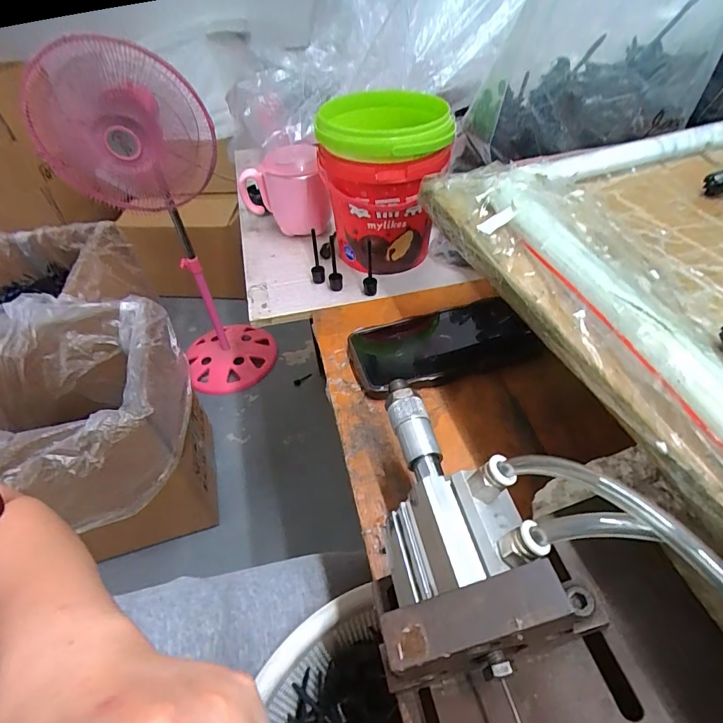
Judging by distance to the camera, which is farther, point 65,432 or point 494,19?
point 65,432

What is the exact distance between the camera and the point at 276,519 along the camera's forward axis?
1.046 metres

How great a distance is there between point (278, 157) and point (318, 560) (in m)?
0.467

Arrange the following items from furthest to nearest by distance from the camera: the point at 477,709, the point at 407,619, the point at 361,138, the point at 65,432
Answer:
the point at 65,432 → the point at 361,138 → the point at 477,709 → the point at 407,619

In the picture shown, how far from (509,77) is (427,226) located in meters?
0.155

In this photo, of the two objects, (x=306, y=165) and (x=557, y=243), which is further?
(x=306, y=165)

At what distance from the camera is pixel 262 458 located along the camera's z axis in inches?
45.57

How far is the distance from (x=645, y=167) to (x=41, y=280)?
1404mm

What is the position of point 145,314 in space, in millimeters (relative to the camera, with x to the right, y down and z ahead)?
(-438, -96, 874)

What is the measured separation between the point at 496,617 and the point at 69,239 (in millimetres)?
1405

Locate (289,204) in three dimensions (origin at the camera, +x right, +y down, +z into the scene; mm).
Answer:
(-96, -208, 573)

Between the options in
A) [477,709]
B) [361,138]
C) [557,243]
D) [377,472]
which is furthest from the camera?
[361,138]

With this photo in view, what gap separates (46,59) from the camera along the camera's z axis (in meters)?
0.816

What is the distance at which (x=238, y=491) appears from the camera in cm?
109.7

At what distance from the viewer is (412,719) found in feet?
0.672

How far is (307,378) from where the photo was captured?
1340 millimetres

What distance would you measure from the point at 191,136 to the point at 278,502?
916mm

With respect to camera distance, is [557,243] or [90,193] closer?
[557,243]

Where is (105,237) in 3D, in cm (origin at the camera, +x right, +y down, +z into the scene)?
(-68.4, -33.2, 115.6)

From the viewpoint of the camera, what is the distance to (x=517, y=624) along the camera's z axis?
0.155 m

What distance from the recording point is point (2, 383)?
0.893 meters

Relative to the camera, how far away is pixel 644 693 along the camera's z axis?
183 millimetres

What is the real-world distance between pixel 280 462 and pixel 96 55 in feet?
3.074
